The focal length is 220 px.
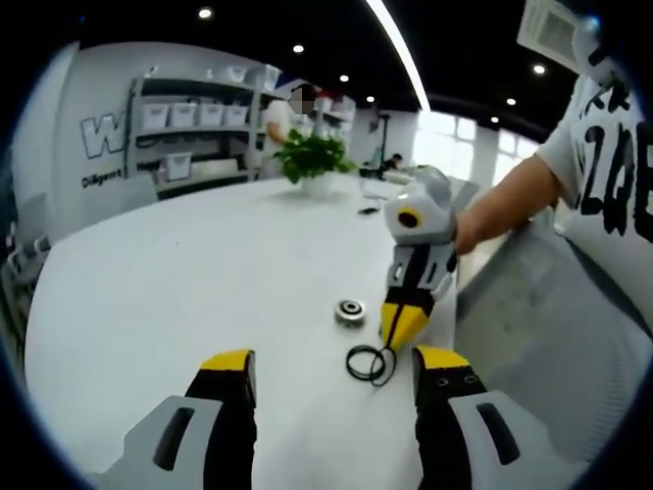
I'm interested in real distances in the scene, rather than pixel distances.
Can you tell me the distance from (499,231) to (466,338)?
18.1 centimetres

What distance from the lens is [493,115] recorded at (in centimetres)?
301.6

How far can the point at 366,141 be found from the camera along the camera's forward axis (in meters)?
4.344

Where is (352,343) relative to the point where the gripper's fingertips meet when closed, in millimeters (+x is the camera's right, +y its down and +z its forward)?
(22, 52, 131)

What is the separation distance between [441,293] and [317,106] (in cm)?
388.2

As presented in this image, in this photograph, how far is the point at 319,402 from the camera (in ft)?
0.559

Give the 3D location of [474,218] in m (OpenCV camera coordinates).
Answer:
(0.215, -0.050, 0.272)

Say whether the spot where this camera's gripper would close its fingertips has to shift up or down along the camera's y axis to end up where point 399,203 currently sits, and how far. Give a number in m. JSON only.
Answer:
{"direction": "up", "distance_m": 0.111}

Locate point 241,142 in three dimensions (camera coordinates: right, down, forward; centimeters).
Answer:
(-123.9, -151.0, 253.3)

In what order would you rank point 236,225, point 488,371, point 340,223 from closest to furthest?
point 488,371
point 236,225
point 340,223

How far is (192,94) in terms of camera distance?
1.632 metres

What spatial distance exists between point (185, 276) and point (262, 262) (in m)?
0.153

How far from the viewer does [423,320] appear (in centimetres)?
20.2

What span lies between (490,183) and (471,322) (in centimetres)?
490.6

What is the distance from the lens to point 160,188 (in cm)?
161.5

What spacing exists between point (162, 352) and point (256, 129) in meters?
2.791

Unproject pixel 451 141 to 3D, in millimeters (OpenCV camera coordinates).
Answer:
(2643, -2436, 3794)

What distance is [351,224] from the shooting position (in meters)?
0.662

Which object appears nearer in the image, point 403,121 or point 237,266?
point 237,266

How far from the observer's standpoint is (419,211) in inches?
8.47

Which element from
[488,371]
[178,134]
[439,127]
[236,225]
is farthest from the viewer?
[439,127]

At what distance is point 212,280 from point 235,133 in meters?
2.675

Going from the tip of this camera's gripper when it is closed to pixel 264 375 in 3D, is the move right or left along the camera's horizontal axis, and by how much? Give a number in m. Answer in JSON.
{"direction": "left", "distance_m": 0.072}

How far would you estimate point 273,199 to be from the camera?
2.923 ft

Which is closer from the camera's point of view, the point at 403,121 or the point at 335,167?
the point at 335,167

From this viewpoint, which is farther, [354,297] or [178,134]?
[178,134]

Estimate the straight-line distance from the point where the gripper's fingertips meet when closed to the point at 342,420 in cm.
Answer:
10.3
